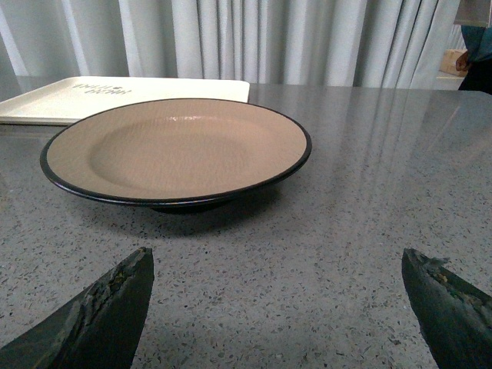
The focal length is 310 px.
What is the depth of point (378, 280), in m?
0.191
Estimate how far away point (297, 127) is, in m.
0.293
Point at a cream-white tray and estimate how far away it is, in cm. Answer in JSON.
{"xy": [108, 95], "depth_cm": 57.4}
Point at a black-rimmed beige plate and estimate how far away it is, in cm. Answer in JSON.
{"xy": [181, 148], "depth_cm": 31.1}
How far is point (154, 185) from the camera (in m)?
0.257
